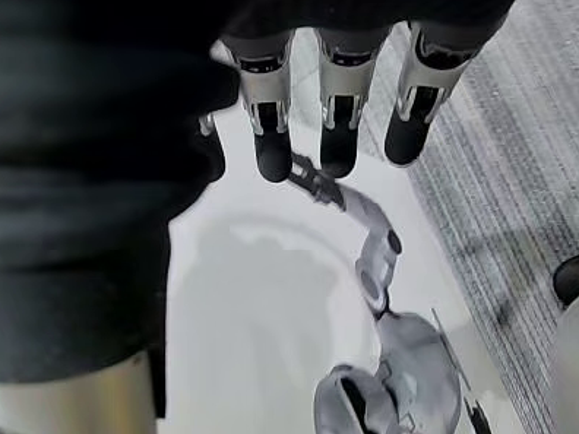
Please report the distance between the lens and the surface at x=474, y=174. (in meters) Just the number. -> 0.55
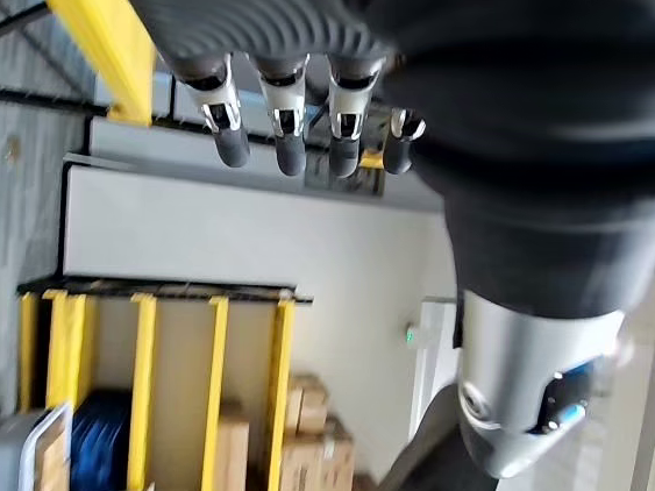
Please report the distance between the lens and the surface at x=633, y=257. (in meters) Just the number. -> 0.07
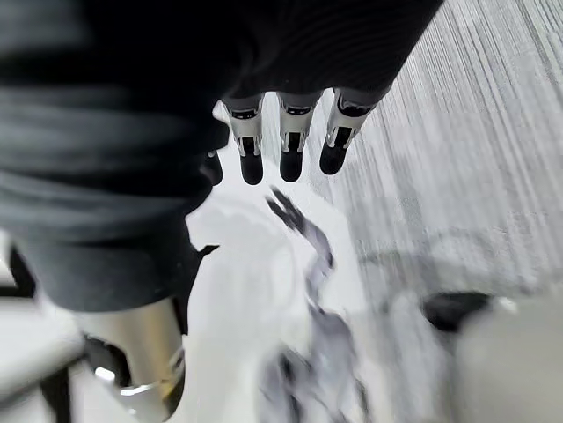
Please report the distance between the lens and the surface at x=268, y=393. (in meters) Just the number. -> 0.23
